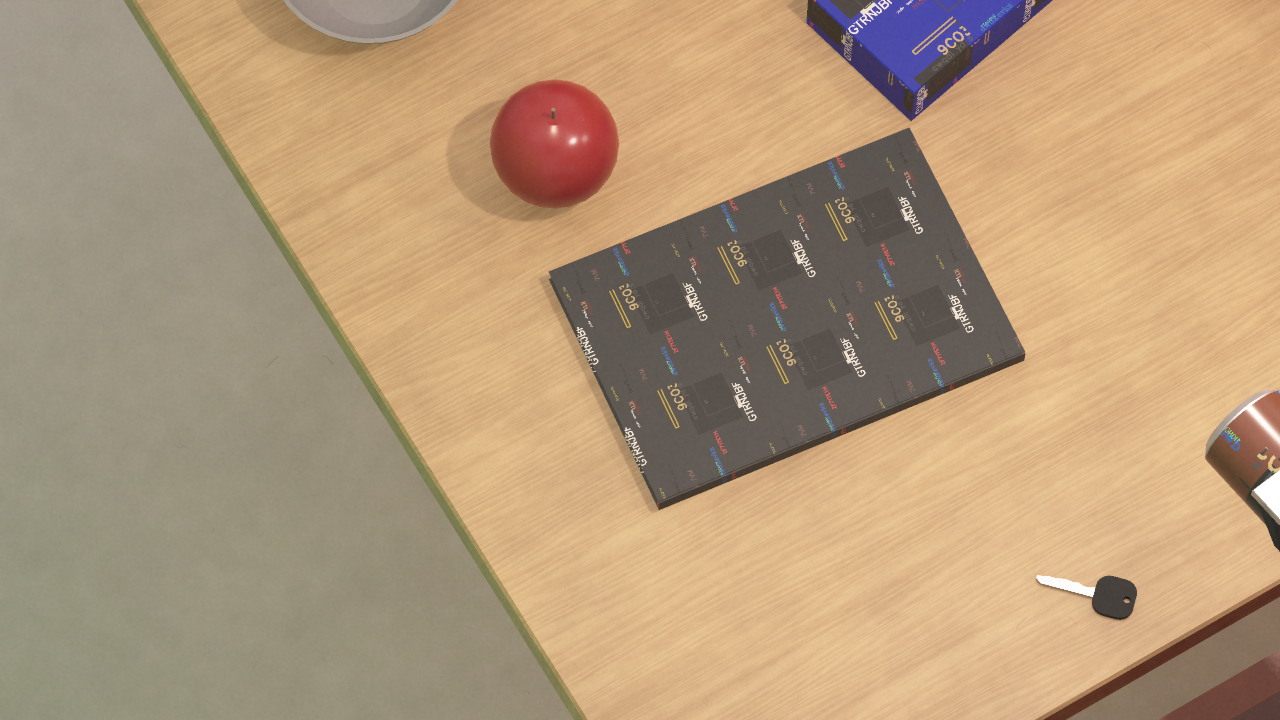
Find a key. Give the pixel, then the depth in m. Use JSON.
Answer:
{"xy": [1101, 594], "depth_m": 2.859}

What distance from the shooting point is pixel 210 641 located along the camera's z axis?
11.546 ft

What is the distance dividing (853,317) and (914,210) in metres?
0.079

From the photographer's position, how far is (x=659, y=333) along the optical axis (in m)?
2.916

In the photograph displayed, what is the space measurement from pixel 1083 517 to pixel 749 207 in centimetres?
27.2

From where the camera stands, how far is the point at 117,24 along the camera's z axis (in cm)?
371.6

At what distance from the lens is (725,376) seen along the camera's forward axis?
2.905 m

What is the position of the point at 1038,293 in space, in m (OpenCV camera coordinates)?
(0.235, -0.039, 2.939)

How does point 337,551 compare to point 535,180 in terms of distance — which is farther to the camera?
point 337,551

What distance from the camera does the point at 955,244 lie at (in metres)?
2.939

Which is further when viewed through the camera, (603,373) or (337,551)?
(337,551)

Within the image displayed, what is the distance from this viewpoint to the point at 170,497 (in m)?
3.563

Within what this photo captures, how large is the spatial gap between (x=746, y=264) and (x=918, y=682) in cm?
27.4

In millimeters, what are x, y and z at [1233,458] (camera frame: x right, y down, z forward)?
(303, 50, 2548)

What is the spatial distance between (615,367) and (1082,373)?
0.273m

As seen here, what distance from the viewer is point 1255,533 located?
2.878 m

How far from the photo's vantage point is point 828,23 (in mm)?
2982
